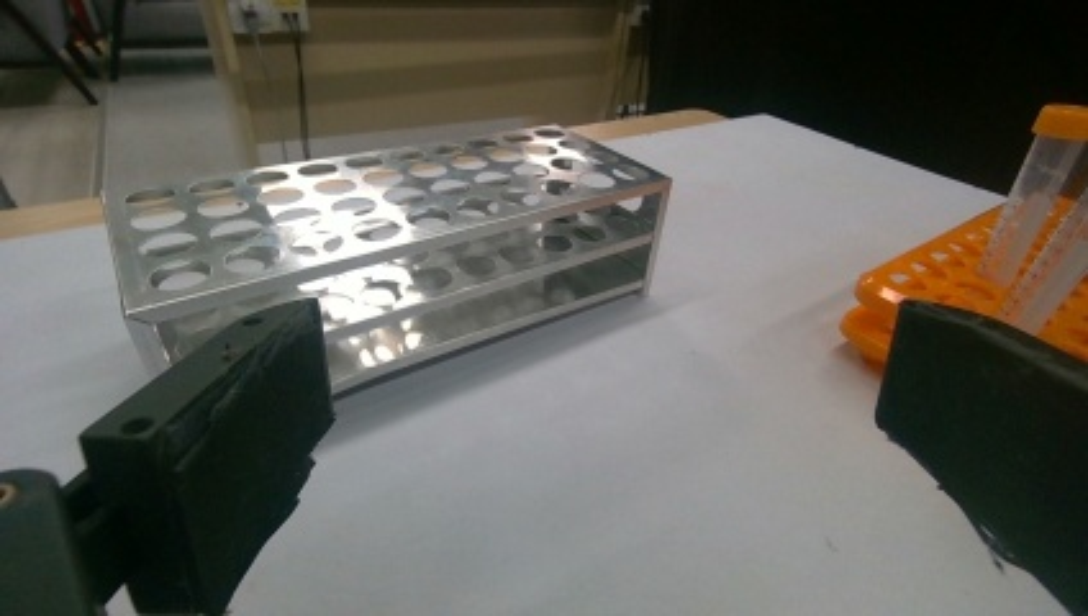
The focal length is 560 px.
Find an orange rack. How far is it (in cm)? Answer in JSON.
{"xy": [930, 275], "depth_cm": 28.4}
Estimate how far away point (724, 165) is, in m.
0.531
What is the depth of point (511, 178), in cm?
27.7
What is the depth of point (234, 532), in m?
0.065
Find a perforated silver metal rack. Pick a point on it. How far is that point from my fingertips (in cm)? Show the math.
Where the fingertips would meet: pixel (593, 317), depth ≈ 11.2 cm
Perforated silver metal rack: pixel (447, 242), depth ≈ 23.0 cm
Forward = object depth − fingertip depth = 23.0 − 11.2 = 11.8 cm
Right of the fingertips ≈ -4.9 cm
Down from the fingertips ≈ -2.9 cm
Distance = √(forward² + right² + down²) = √(11.8² + (-4.9)² + (-2.9)²) = 13.1 cm
